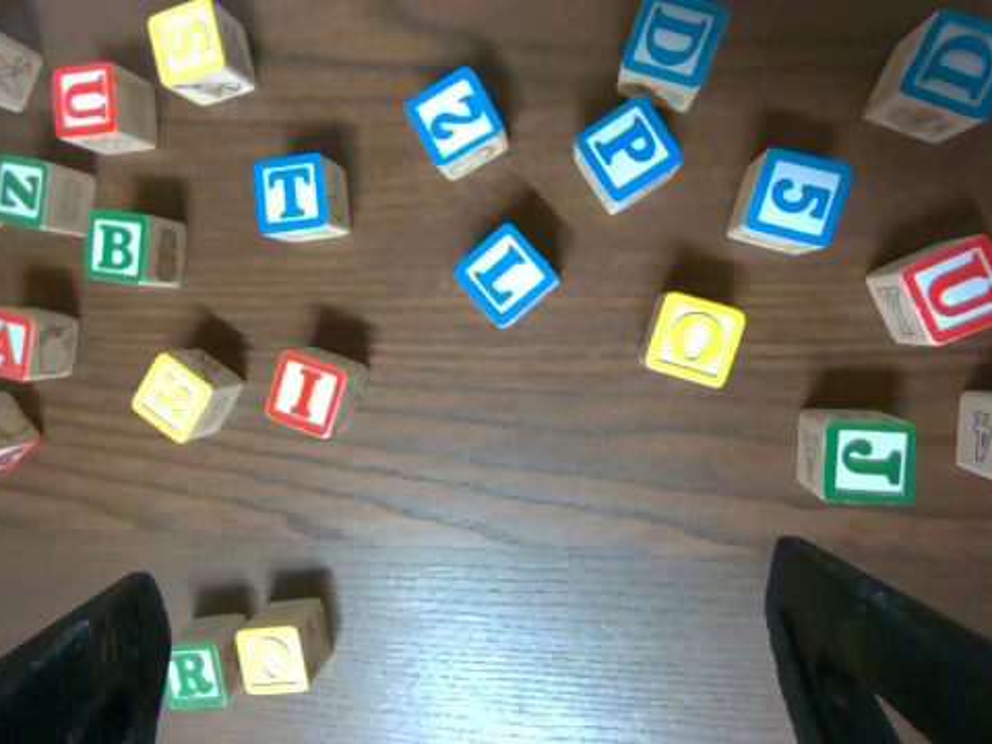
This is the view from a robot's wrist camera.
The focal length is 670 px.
Does a move to the right take the gripper toward the yellow-faced cube at (693,337)? Return a boolean. Answer: True
Answer right or left: where is the yellow-faced cube at (693,337) relative to the blue-lettered cube at (449,112) in the photo? Answer: right
The blue-lettered cube at (449,112) is the goal: which vertical direction on screen gets the yellow-faced cube at (693,337) there? Answer: up
